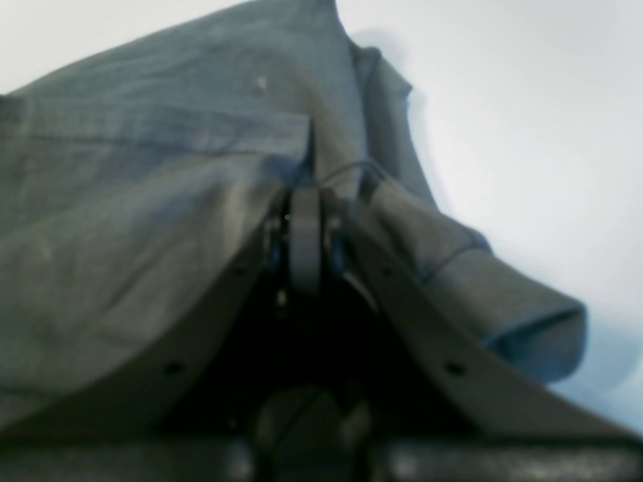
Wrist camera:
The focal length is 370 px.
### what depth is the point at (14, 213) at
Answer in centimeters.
15.7

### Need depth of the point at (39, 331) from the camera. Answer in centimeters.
13.9

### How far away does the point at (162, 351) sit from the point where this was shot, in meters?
0.061

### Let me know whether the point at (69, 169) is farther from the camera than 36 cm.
Nope

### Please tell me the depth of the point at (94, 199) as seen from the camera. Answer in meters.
0.157

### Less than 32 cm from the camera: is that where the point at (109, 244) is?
Yep

